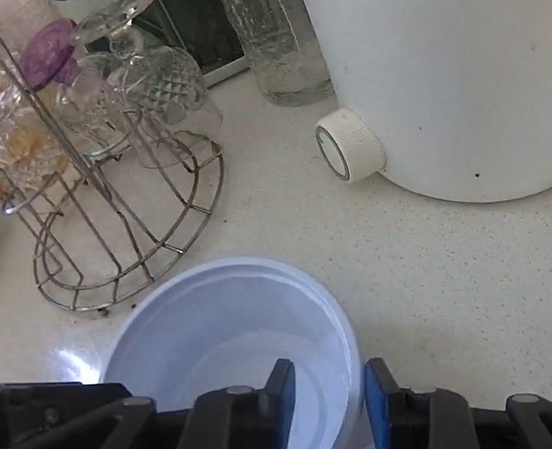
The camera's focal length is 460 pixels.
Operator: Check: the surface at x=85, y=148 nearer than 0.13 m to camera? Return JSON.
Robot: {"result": false}
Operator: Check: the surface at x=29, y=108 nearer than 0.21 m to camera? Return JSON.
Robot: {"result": false}
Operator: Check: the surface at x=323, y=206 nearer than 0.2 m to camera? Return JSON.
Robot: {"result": false}
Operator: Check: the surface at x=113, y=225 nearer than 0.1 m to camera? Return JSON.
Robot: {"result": false}
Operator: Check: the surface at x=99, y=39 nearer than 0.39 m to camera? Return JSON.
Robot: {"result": true}
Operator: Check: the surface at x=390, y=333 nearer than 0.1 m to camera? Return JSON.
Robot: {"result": false}
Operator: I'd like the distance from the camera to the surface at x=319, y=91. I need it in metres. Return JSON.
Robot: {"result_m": 0.335}
